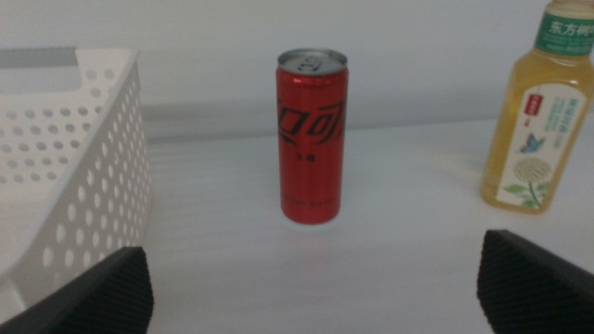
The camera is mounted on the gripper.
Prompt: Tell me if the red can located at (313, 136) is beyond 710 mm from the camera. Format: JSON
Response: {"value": false}

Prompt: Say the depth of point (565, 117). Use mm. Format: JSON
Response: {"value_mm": 332}

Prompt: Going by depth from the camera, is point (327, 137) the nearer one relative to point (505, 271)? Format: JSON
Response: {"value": false}

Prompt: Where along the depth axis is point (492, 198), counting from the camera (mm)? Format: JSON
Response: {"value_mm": 395}

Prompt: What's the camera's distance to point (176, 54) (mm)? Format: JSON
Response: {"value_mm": 492}

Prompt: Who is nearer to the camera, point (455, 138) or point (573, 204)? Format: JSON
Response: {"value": "point (573, 204)"}

